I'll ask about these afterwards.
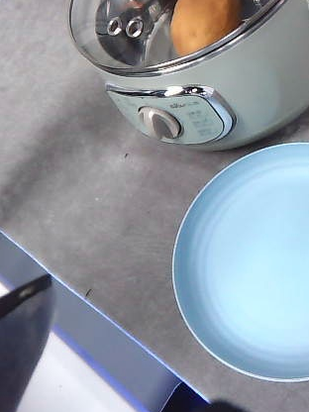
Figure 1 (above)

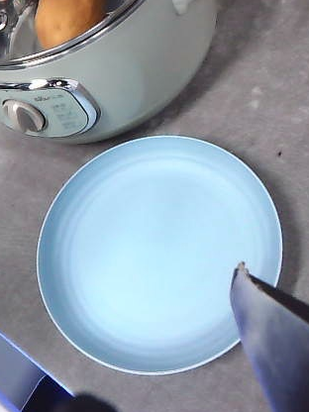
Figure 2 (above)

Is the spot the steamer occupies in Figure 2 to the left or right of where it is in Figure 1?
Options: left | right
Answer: left
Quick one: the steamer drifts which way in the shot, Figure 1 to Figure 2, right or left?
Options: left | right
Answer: left
